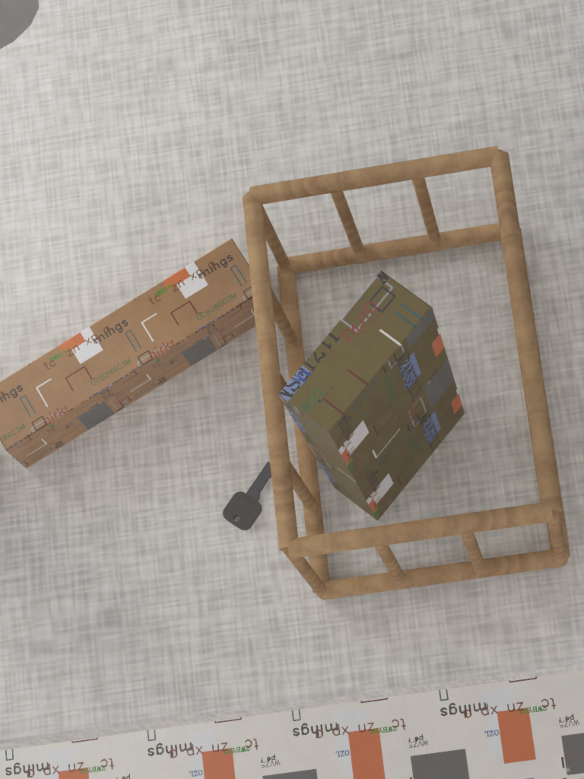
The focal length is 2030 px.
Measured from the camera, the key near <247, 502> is 4 feet away.
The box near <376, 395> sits 4 feet from the camera.
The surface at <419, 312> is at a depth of 4 feet.
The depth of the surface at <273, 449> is 4 feet.
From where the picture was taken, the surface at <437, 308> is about 4 feet away.
